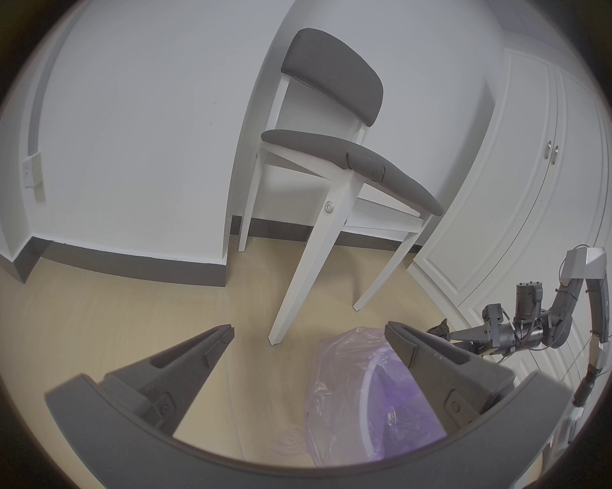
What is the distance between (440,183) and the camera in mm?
876

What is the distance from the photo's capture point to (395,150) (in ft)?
2.183

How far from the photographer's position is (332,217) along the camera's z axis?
7.62 inches

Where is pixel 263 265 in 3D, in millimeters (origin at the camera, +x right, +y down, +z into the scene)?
(-155, 76, 602)

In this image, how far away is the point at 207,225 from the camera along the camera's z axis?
0.346m

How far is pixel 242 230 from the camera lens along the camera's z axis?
0.558 metres

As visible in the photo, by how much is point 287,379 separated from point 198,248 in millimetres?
384

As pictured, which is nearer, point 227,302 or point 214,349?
point 214,349

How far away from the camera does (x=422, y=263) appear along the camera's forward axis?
884 mm

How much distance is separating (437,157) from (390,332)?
1149 millimetres

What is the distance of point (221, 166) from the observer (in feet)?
0.933

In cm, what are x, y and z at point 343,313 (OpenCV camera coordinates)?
(13.4, 23.7, 54.6)

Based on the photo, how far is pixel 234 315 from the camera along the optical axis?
1.329 ft

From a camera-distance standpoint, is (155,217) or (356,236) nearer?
(155,217)

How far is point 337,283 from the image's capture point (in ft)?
2.194

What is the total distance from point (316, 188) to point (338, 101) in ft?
1.144

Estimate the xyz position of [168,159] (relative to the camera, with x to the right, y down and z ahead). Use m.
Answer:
(-0.261, -0.164, 0.234)

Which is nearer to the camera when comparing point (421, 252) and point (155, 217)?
point (155, 217)

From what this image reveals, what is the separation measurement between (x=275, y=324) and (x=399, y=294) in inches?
27.02

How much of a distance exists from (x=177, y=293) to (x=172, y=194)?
0.901ft

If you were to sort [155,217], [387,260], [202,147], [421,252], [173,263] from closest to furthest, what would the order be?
[202,147]
[155,217]
[173,263]
[421,252]
[387,260]

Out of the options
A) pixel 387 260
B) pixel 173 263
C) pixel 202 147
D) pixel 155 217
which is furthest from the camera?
pixel 387 260

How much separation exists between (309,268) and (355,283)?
0.536 metres
